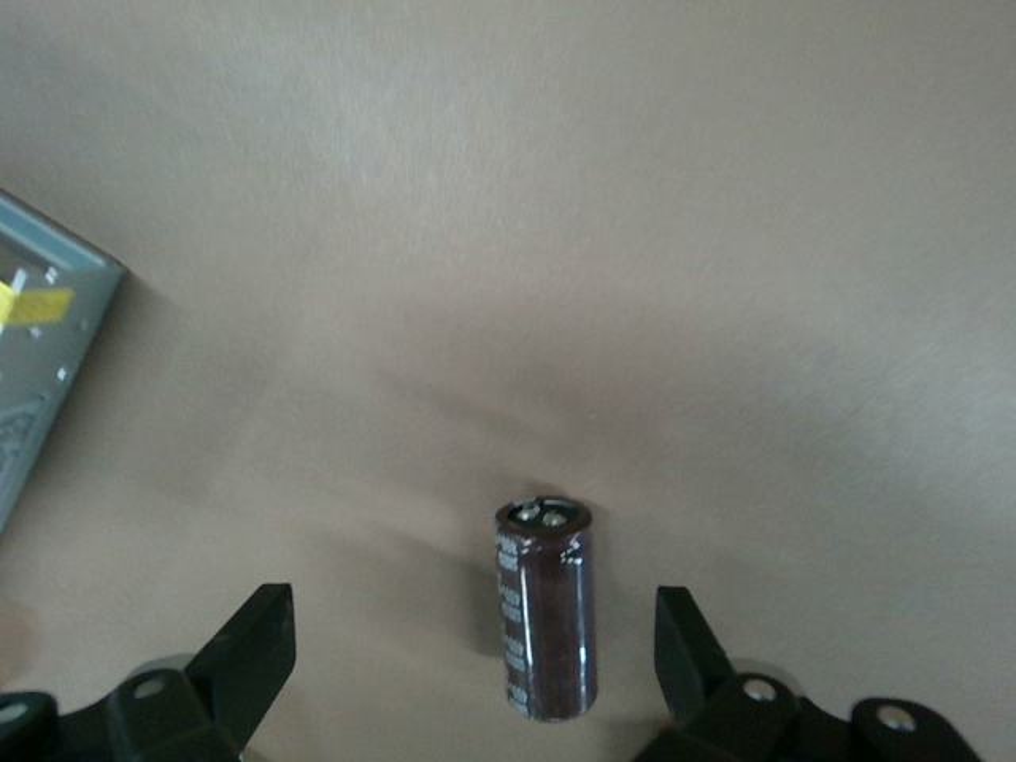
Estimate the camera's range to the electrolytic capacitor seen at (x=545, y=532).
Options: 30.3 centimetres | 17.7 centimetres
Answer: 17.7 centimetres
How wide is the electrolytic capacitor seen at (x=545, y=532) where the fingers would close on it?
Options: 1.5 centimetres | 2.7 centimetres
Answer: 2.7 centimetres
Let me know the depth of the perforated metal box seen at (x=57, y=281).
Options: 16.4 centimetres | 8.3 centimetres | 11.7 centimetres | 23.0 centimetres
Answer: 16.4 centimetres
